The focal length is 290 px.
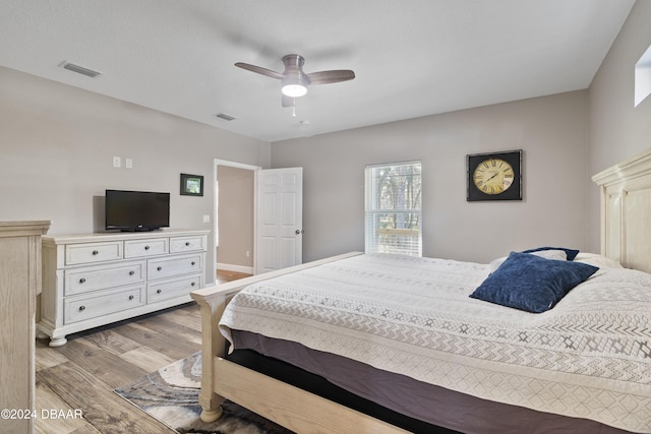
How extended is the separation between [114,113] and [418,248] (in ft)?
13.9

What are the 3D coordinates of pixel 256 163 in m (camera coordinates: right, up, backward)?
(-1.26, 0.99, -5.38)

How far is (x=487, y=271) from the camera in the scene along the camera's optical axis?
2.20 m

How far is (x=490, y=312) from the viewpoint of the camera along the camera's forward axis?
129 cm

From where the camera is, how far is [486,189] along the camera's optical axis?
3.70m

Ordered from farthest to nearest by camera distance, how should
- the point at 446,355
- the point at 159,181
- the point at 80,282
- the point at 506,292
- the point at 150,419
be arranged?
1. the point at 159,181
2. the point at 80,282
3. the point at 150,419
4. the point at 506,292
5. the point at 446,355

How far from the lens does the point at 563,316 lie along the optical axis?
108 cm

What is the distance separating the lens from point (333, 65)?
2678mm

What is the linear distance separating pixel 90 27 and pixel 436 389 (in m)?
3.12

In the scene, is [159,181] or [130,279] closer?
[130,279]

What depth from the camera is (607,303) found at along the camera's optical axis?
104cm

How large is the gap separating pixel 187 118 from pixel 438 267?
3.88 metres

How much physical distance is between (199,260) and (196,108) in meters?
2.00

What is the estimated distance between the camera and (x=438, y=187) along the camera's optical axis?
13.1 feet

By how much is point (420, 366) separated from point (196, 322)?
2870mm

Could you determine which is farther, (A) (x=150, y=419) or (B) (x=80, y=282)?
(B) (x=80, y=282)

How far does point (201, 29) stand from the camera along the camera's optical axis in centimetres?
216

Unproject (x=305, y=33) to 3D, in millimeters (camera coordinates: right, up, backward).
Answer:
(-148, 1377, -2193)

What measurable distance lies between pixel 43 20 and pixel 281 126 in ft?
9.34

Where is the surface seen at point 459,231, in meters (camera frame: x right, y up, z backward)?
(1.77, -0.19, -3.88)

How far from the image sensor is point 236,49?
2408 mm

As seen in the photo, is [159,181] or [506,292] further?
[159,181]

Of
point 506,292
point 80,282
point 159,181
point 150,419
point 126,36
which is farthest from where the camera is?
point 159,181
